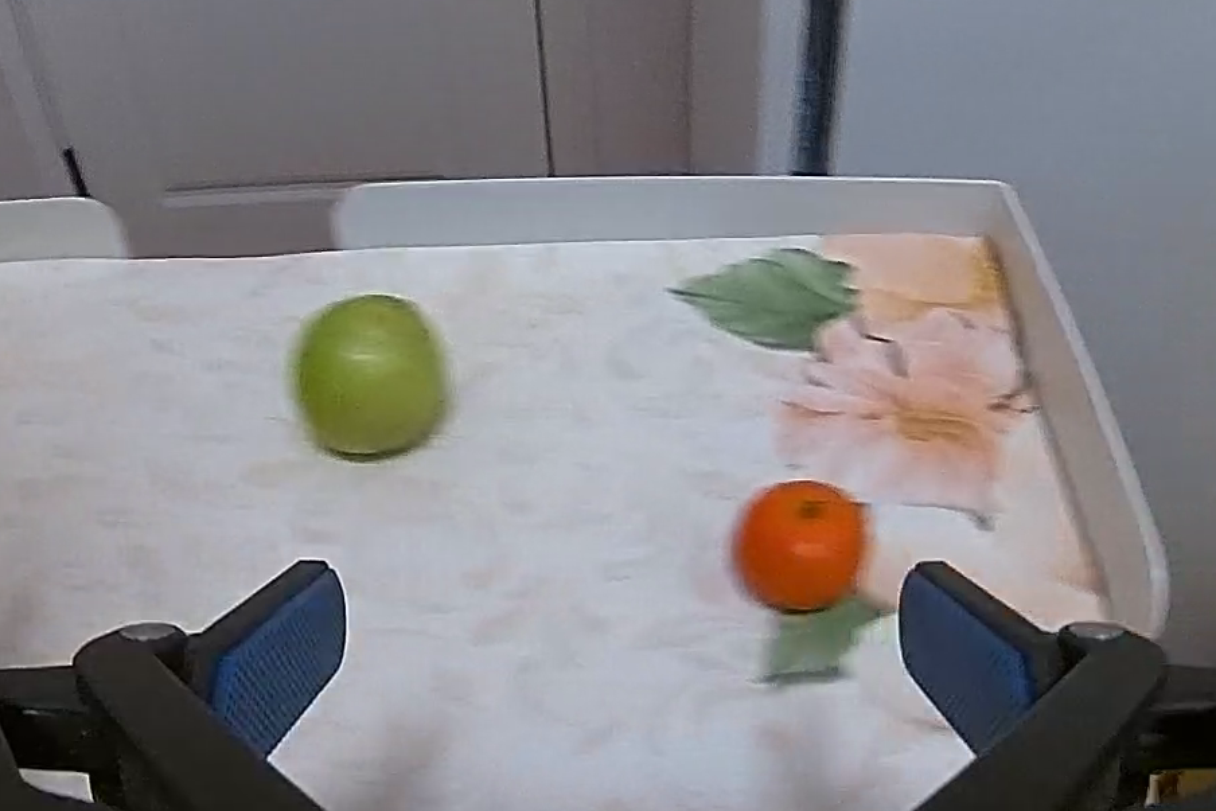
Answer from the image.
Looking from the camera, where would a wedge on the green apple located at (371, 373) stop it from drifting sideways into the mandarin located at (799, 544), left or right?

right

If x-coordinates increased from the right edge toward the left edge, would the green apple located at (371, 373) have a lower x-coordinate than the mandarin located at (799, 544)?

no

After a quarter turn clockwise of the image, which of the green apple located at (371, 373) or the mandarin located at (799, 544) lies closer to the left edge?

the mandarin

